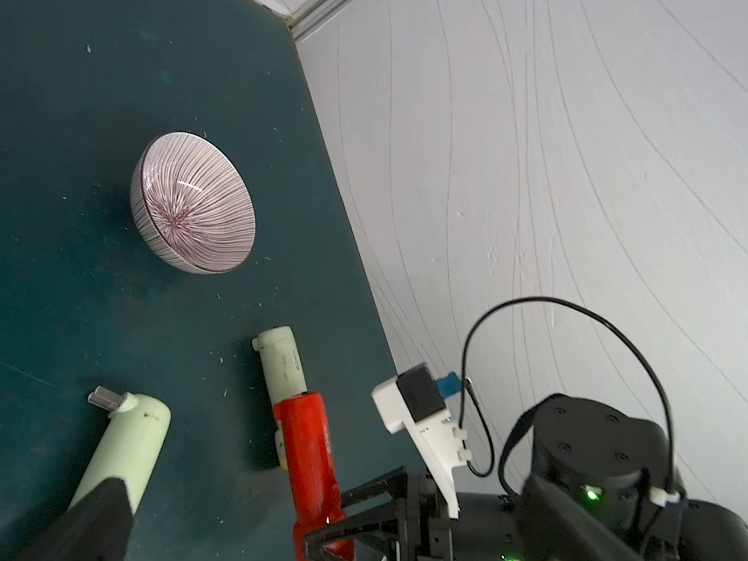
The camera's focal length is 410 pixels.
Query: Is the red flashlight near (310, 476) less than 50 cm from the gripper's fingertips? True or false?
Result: True
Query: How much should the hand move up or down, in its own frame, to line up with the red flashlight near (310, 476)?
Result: Down by 18.5 cm
